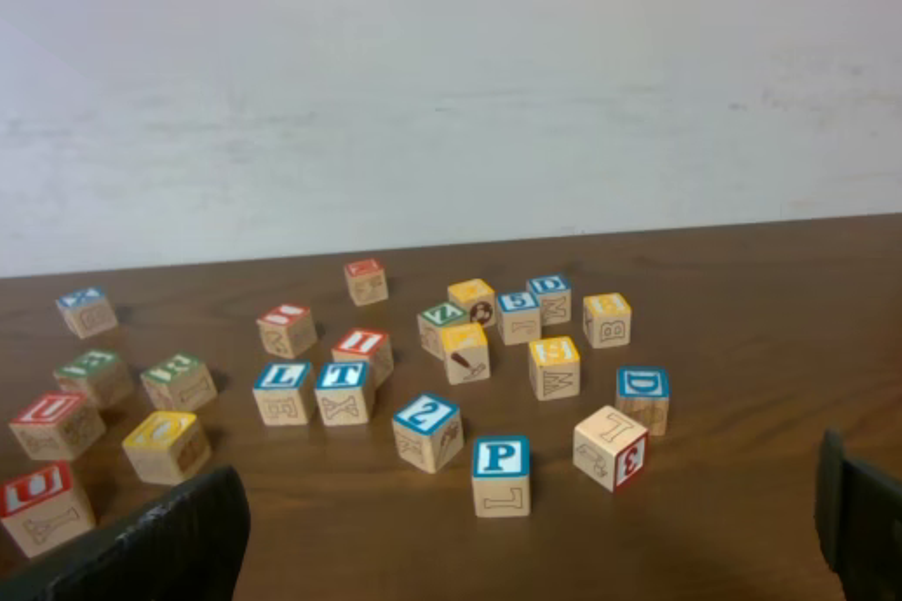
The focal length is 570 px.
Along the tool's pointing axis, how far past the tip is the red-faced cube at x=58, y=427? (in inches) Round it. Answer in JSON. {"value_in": 8}
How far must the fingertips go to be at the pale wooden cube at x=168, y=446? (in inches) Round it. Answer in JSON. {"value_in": 12}
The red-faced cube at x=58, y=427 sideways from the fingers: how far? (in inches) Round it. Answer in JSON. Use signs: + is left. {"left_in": 11}
